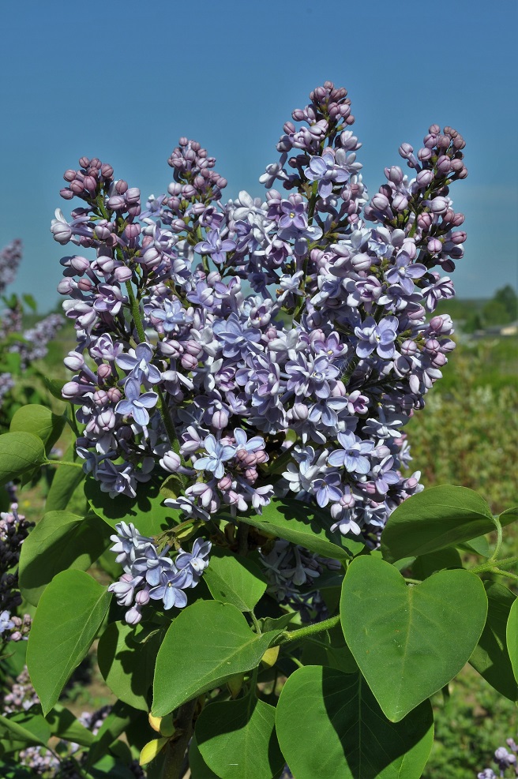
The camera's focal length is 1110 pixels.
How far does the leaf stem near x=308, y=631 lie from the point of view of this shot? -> 61.0 centimetres.
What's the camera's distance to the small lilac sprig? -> 62.5 centimetres.
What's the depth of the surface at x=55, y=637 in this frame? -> 64.3 centimetres.
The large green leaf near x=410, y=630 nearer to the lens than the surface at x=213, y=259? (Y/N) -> Y.
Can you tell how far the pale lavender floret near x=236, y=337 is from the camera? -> 62.4 centimetres.
